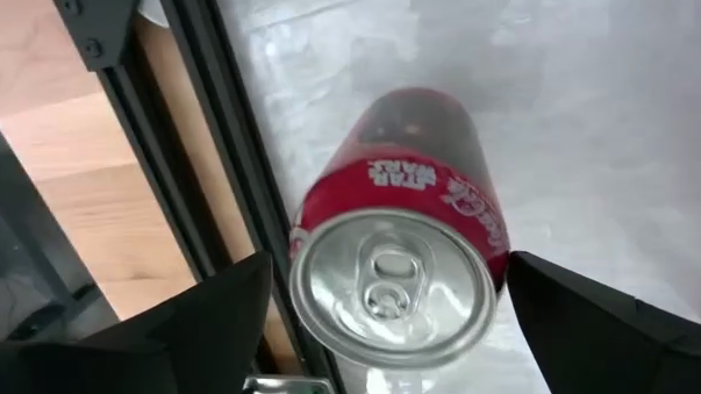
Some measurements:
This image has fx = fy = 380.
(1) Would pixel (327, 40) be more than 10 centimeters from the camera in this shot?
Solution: Yes
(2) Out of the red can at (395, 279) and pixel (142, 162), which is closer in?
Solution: red can at (395, 279)
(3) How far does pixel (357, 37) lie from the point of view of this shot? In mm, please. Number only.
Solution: 192
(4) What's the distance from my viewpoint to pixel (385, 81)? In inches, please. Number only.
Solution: 7.8
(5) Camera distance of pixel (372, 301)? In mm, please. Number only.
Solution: 97
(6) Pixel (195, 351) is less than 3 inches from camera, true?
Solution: Yes
